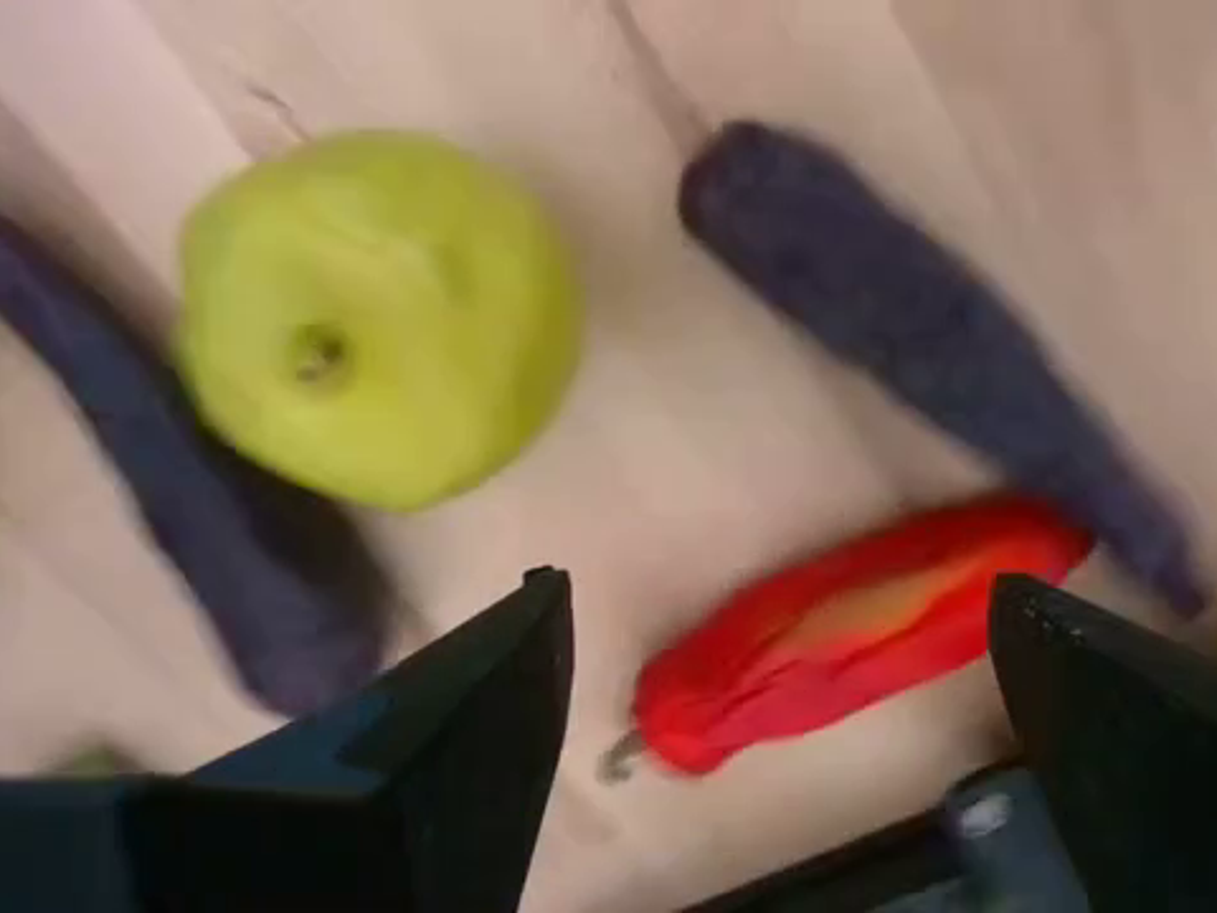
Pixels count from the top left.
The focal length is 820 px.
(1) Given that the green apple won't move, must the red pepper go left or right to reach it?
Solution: left
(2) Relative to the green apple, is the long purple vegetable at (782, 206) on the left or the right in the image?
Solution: right
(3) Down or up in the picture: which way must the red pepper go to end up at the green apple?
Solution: up
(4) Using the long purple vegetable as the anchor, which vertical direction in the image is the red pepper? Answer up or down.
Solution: down
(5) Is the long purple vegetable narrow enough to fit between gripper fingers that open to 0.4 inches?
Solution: Nope.
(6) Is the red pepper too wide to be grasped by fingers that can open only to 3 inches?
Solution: Nope.
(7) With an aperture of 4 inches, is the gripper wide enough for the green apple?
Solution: Yep.
